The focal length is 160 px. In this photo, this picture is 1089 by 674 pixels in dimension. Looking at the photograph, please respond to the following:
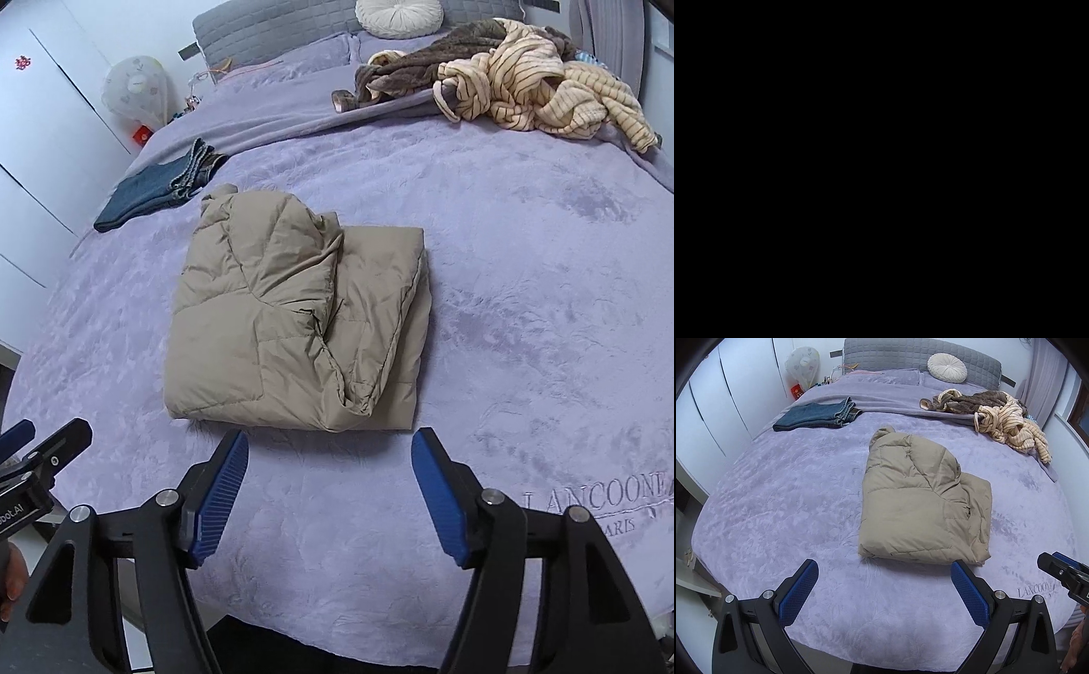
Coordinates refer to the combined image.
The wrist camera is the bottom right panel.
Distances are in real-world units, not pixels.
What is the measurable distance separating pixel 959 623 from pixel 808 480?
55.1cm

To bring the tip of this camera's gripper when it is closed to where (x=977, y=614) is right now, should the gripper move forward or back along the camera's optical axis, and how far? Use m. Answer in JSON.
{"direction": "back", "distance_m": 0.066}

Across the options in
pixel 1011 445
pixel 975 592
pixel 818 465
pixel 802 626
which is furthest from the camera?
pixel 1011 445

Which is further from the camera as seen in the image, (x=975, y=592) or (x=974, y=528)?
(x=974, y=528)

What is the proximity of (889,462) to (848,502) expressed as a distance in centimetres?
15.0

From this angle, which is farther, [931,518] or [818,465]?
[818,465]

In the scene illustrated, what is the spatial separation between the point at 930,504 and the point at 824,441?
1.512ft

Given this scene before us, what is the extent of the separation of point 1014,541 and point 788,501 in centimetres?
68.4

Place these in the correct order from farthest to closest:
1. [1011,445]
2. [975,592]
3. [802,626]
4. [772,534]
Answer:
1. [1011,445]
2. [772,534]
3. [802,626]
4. [975,592]

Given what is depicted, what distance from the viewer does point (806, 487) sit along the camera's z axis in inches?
17.19

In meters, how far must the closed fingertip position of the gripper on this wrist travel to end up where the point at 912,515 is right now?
0.162

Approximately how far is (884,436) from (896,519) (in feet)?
0.798

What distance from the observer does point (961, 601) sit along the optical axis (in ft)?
0.926

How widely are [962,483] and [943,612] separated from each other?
308mm

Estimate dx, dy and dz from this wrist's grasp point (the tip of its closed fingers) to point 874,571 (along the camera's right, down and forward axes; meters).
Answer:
(-0.019, 0.086, 0.196)

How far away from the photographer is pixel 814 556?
33.4 cm

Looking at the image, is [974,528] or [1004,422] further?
[1004,422]

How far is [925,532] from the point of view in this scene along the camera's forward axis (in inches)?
10.36

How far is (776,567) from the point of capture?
306 millimetres

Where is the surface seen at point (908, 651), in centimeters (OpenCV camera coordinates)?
(4.8, 26.1, 22.0)

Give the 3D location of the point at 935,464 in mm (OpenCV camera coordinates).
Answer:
(114, -109, 326)

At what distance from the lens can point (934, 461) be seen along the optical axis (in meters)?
0.327

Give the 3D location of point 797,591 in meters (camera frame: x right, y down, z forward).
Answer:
(-0.051, 0.045, 0.077)

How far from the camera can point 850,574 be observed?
319mm

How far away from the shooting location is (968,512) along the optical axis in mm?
282

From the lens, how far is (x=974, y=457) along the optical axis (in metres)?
0.514

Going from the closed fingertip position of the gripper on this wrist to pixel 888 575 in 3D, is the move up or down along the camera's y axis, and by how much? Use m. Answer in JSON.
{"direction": "down", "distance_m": 0.095}
